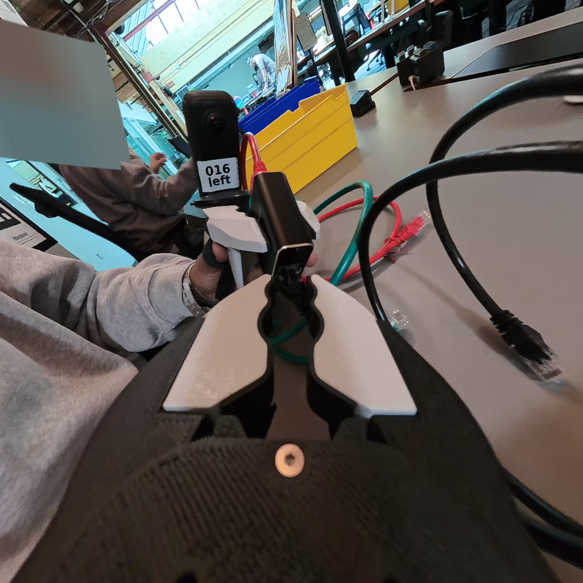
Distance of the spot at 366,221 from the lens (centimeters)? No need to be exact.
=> 12 cm
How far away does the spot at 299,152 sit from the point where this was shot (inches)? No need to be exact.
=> 17 in
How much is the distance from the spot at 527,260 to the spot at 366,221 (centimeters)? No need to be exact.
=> 14 cm
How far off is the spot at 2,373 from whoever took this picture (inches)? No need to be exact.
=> 8 in
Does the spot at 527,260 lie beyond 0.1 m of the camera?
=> yep
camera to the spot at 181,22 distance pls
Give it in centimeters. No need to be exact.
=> 473 cm
